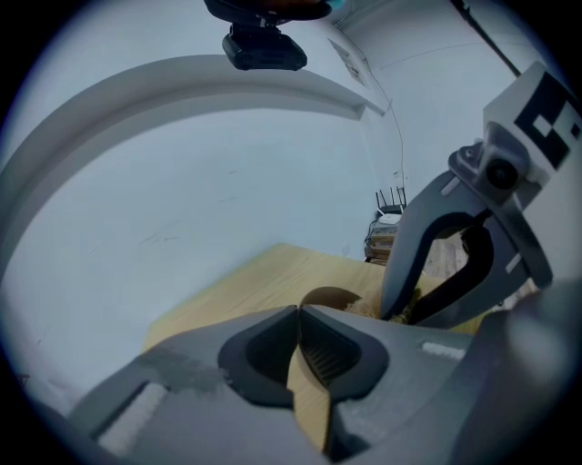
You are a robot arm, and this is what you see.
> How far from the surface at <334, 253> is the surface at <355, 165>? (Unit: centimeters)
65.7 centimeters
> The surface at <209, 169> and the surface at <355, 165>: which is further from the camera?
the surface at <355, 165>
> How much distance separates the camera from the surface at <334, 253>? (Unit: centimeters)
78.9 centimeters
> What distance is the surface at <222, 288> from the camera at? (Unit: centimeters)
36.3 centimeters
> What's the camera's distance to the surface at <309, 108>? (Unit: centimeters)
62.0 centimeters
